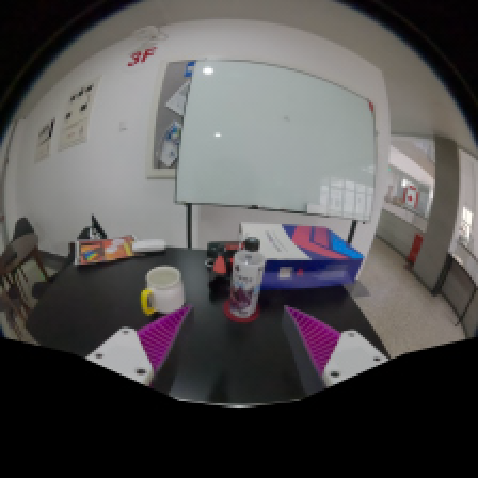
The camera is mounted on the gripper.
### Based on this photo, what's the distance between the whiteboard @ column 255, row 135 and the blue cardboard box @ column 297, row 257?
~26.5 in.

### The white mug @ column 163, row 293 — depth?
~14.5 in.

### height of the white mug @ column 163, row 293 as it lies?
~3.4 in.

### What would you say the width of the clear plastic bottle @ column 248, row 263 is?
~2.2 in.

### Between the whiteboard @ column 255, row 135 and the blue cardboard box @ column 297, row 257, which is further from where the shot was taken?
The whiteboard.

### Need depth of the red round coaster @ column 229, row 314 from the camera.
~16.7 in.

